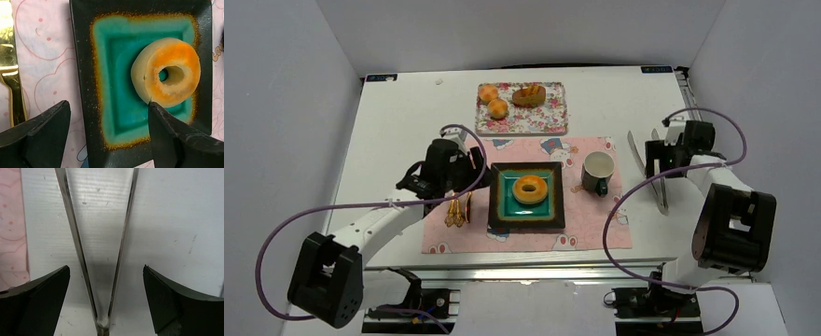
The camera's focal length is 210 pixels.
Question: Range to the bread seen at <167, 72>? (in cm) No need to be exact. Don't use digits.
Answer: twenty-seven centimetres

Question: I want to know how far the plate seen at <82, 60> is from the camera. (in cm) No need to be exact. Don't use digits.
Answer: twenty-two centimetres

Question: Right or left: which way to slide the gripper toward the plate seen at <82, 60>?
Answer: left

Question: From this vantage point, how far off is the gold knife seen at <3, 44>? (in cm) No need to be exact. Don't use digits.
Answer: twenty centimetres

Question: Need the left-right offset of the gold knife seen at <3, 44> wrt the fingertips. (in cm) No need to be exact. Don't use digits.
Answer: ten centimetres left

